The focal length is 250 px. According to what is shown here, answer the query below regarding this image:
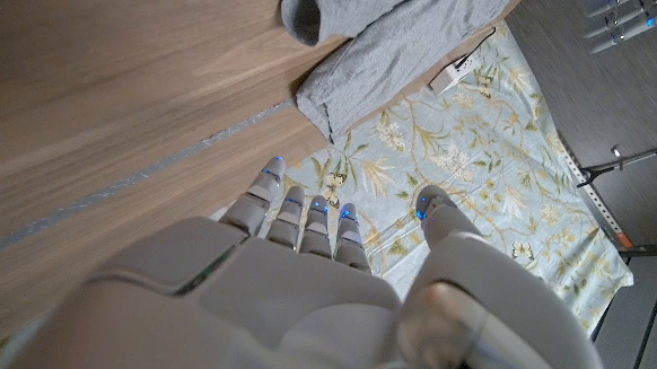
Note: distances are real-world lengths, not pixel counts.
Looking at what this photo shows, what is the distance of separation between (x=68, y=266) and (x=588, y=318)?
3.863 feet

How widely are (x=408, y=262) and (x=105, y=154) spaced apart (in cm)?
57.1

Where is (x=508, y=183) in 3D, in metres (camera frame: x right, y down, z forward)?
(0.566, -0.002, 0.757)

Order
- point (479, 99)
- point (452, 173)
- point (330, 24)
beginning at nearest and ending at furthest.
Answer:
point (330, 24) < point (452, 173) < point (479, 99)

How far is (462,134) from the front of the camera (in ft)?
2.507

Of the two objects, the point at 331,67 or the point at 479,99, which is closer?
the point at 331,67

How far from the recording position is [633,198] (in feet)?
4.810

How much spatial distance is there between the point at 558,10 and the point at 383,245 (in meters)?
1.787

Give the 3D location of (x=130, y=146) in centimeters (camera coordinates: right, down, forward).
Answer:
(-16.5, -2.9, 22.1)

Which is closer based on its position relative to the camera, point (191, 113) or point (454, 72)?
point (191, 113)

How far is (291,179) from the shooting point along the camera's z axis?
583mm

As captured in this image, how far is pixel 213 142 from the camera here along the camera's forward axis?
0.298 m

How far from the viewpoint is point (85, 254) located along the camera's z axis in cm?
33.0

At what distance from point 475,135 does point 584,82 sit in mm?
1339

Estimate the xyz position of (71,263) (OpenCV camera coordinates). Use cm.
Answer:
(-32.0, 9.2, 33.0)

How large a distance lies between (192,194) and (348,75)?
272 millimetres

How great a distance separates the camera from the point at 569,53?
1.448 meters

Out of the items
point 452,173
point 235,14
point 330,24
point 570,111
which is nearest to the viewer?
point 235,14

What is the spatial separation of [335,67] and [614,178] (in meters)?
2.186

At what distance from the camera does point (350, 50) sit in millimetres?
288

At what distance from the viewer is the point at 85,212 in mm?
260

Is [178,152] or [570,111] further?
[570,111]

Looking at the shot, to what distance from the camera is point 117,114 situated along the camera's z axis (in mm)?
189
